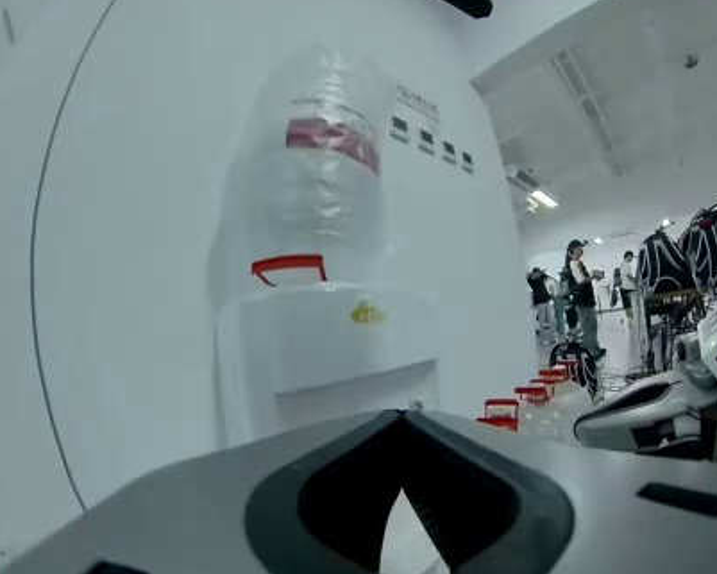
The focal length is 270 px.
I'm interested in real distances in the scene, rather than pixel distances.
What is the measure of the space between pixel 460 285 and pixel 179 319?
83.3cm

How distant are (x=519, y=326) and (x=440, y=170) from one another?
806mm

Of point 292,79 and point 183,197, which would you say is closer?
point 292,79

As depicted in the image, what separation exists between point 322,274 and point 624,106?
537.4 cm

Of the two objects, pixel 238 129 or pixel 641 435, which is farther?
pixel 238 129

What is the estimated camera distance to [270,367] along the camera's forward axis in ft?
0.88

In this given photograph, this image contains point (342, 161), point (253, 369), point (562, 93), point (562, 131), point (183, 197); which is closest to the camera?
point (253, 369)

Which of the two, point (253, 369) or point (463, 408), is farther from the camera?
point (463, 408)

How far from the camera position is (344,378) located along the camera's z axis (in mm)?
306

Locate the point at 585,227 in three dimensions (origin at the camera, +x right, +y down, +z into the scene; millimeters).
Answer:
(5430, -1422, 4992)

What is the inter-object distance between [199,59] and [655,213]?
24.351 ft

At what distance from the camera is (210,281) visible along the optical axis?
50.7cm

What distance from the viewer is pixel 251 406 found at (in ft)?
0.83

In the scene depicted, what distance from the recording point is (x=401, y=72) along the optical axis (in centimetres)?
96.0

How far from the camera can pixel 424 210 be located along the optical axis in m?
0.88

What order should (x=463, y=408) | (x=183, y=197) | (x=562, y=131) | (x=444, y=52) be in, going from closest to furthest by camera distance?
(x=183, y=197) → (x=463, y=408) → (x=444, y=52) → (x=562, y=131)

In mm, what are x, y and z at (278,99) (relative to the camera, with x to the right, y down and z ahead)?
(-150, -320, 408)

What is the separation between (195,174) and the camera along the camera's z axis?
51.4cm

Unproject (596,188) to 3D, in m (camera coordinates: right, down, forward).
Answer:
(5.515, -2.338, 4.583)

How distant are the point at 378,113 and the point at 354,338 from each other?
0.45 m

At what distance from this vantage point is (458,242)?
37.79 inches

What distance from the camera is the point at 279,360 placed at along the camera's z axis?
27.4 cm

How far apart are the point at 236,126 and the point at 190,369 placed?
536mm
